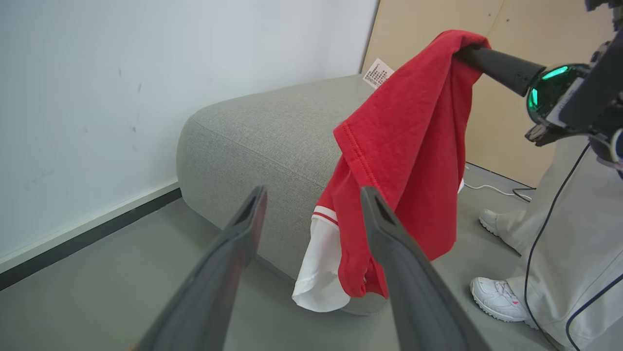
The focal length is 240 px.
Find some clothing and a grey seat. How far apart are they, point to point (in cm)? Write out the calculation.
Clothing: at (401, 135), depth ≈ 22.4 cm
Grey seat: at (256, 139), depth ≈ 45.1 cm
Gap in the image plane ≈ 19.8 cm
Depth gap = 45.1 - 22.4 = 22.7 cm
Straight-line distance = √(gap in the image plane² + depth gap²) = √(19.8² + 22.7²) = 30.1 cm
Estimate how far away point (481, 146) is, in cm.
135.5
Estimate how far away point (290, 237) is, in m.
0.433
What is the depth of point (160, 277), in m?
0.530
